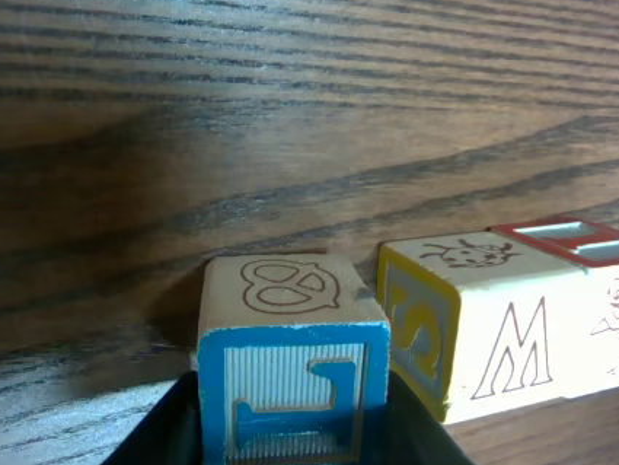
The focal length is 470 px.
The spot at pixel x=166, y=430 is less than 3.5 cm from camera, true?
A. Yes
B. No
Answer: B
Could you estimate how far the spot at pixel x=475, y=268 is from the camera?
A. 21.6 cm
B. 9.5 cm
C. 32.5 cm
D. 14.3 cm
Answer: B
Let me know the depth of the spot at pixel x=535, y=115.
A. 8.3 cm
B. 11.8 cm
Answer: B
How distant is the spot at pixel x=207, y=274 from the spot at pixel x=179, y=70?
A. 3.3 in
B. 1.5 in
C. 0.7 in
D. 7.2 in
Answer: B
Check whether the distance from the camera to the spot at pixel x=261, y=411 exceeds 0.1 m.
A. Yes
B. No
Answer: B
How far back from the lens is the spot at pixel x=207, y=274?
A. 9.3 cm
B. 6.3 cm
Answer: A
